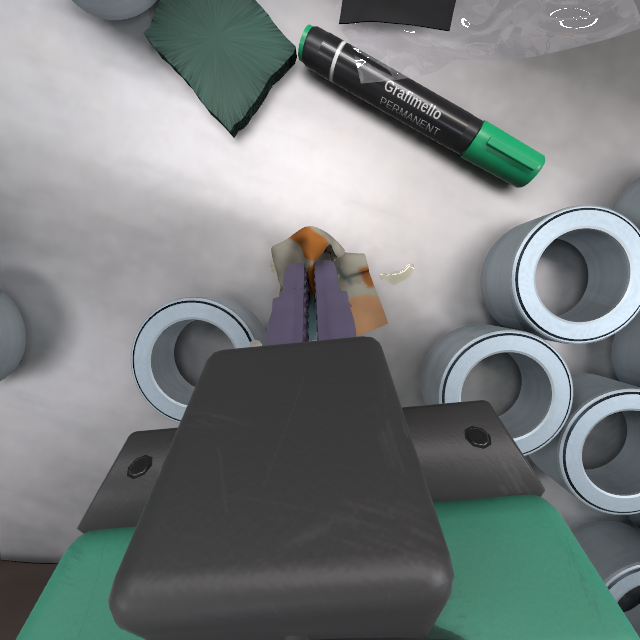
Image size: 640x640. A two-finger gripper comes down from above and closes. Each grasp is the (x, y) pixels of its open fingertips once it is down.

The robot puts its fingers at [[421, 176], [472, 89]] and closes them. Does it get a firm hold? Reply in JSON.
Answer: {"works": true}

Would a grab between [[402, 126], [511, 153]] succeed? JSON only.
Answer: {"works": false, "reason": "too_narrow"}

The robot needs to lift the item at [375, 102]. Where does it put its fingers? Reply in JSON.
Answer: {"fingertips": [[404, 153], [448, 93]]}

